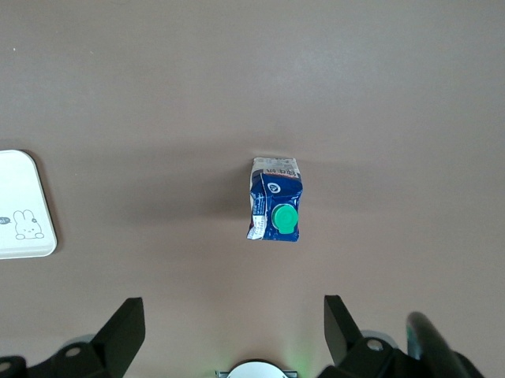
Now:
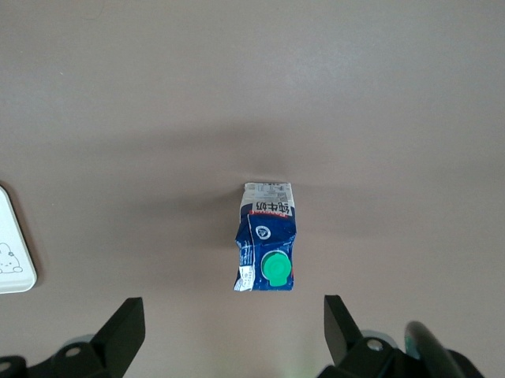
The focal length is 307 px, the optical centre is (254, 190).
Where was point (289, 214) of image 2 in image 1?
[296, 177]
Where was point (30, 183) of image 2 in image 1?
[56, 153]
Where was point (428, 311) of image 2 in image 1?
[417, 283]
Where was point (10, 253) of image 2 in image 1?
[33, 220]
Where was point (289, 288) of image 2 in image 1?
[295, 239]
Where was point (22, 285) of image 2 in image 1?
[43, 250]
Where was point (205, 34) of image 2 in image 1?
[223, 20]
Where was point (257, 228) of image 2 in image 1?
[269, 184]
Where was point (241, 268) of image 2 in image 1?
[255, 217]
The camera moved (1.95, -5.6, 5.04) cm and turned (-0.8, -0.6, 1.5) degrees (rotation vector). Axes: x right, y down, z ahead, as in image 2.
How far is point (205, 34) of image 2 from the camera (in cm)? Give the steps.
Same point in image 1: (223, 20)
Lens distortion: small
With the camera's turn undone = (223, 20) rotated by (0.8, 0.6, -1.5) degrees = (221, 15)
Parallax in y = 15 - 34 = -19 px
Pixels from centre = 15 - 190 = -175 px
Depth = (focal length * move down - pixels from centre * move ahead) / parallax = (307 * (-5.6) - (-175) * 5.04) / (-19) = (-1719.2 - (-882)) / (-19) = -837.2 / (-19) = 44.1 cm
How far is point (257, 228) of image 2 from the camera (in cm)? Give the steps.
Same point in image 1: (269, 184)
Lens distortion: small
With the camera's turn undone = (269, 184) rotated by (0.8, 0.6, -1.5) degrees = (272, 179)
Parallax in y = 179 - 228 = -49 px
Pixels from centre = 179 - 190 = -11 px
Depth = (focal length * move down - pixels from centre * move ahead) / parallax = (307 * (-5.6) - (-11) * 5.04) / (-49) = (-1719.2 - (-55.44)) / (-49) = -1663.76 / (-49) = 34.0 cm
